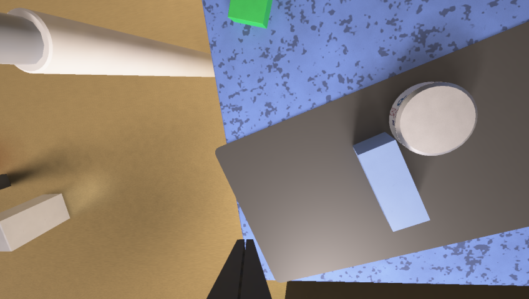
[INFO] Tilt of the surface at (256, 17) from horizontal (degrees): 0
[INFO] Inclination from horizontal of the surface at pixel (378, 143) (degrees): 89
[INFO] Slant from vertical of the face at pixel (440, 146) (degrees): 90
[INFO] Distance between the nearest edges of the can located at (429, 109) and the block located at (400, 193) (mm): 6
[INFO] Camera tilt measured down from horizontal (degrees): 72
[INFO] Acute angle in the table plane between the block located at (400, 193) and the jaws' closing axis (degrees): 64
